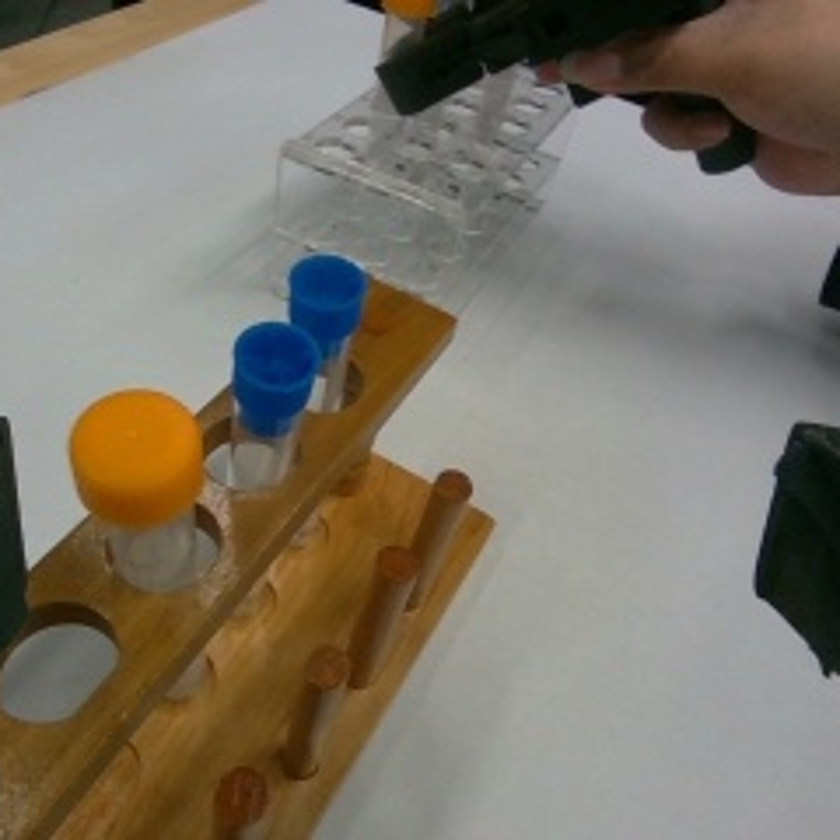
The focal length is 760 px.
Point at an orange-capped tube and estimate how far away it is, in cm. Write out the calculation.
Pixel: (134, 449)
Edges: (82, 495), (201, 485)
Apparent size = sqrt((201 - 82)^2 + (495 - 485)^2) = 119 px
Physical size ≈ 1.8 cm
Distance from the camera = focal length * physical size / apparent size = 760 * 1.8 / 119 = 11.5 cm
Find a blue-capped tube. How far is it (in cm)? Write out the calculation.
Pixel: (274, 369)
Edges: (235, 405), (301, 407)
Apparent size = sqrt((301 - 235)^2 + (407 - 405)^2) = 66 px
Physical size ≈ 1.3 cm
Distance from the camera = focal length * physical size / apparent size = 760 * 1.3 / 66 = 15.0 cm
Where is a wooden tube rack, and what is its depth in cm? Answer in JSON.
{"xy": [124, 796], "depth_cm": 18.5}
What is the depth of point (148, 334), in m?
0.320
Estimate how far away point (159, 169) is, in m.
0.408
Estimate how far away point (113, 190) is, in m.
0.390
